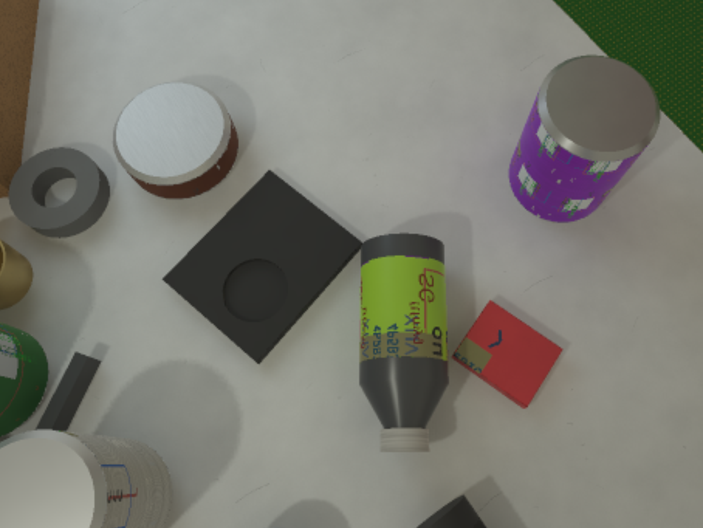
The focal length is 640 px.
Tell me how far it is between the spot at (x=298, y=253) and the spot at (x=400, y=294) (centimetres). 9.5
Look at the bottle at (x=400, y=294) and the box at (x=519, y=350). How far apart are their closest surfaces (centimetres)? 0.8
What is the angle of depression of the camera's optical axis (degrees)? 73
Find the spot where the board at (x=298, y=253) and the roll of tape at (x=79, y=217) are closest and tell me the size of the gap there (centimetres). 7.3
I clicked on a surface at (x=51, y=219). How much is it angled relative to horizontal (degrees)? 1
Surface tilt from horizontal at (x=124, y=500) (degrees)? 90
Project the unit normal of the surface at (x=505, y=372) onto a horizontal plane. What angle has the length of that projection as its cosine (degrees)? 90
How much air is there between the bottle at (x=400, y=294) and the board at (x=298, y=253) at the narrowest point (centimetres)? 1.1
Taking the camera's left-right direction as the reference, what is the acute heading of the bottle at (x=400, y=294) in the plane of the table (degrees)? 89
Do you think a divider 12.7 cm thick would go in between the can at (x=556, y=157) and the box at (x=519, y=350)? No
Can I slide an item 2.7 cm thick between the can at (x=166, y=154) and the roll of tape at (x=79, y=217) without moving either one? No
